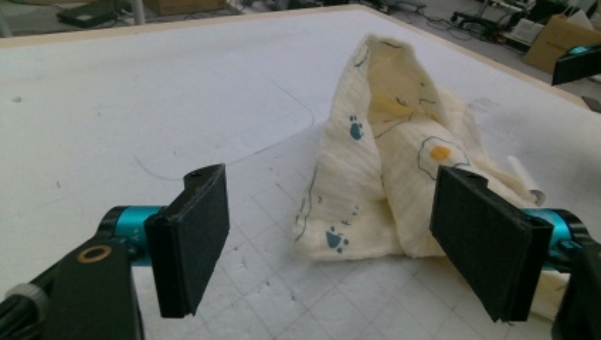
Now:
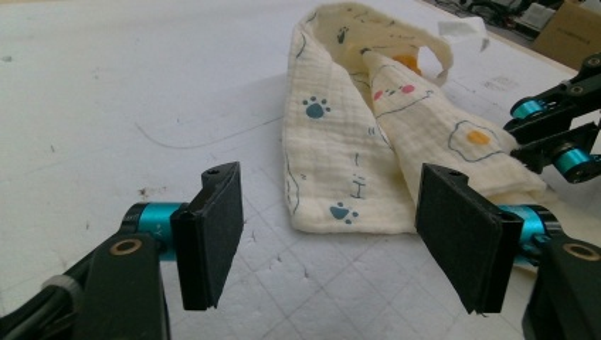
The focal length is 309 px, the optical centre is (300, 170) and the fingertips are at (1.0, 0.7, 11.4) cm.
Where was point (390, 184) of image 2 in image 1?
[375, 210]
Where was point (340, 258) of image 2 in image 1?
[325, 281]
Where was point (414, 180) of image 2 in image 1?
[398, 204]
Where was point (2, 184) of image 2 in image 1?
[12, 220]
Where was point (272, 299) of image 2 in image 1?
[261, 322]
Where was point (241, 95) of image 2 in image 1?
[234, 127]
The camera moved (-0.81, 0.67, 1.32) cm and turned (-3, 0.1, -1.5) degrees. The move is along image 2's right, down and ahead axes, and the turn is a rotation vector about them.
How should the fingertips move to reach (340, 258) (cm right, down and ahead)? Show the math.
In image 1: (325, 281)
Lens distortion: small
Corrected for the turn = (325, 281) rotated by (3, -0.1, 1.5) degrees = (321, 264)
Shift in x = 321 − 340 = -19 px
Pixels from centre = 321 − 300 = 21 px
Depth = (focal length × move right − pixels from centre × move ahead) ÷ shift = (309 × (-0.81) − 21 × 1.32) ÷ (-19) = (-250.29 − 27.72) ÷ (-19) = -278.01 ÷ (-19) = 14.6 cm
Right of the camera = (x − centre x) × depth ÷ focal length = (340 − 300) × 14.6 ÷ 309 = 1.9 cm
Down from the camera = (y − centre y) × depth ÷ focal length = (258 − 170) × 14.6 ÷ 309 = 4.2 cm
Offset = (right, down, depth) − fingertips = (1.9, 4.2, 14.6) − (1.0, 0.7, 11.4) = (0.9, 3.5, 3.2) cm
Between the fingers? no
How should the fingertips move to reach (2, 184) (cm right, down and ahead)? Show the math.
In image 1: (12, 220)
Lens distortion: small
Corrected for the turn = (12, 220) rotated by (3, -0.1, 1.5) degrees = (12, 196)
Shift in y = 196 − 184 = 12 px
Pixels from centre = 196 − 170 = 26 px
Depth = (focal length × move down − pixels from centre × move ahead) ÷ shift = (309 × 0.67 − 26 × 1.32) ÷ 12 = (207.03 − 34.32) ÷ 12 = 172.71 ÷ 12 = 14.4 cm
Right of the camera ≈ -14.1 cm
Down from the camera ≈ 0.7 cm
Offset = (right, down, depth) − fingertips = (-14.1, 0.7, 14.4) − (1.0, 0.7, 11.4) = (-15.1, 0.0, 3.0) cm
Between the fingers? no
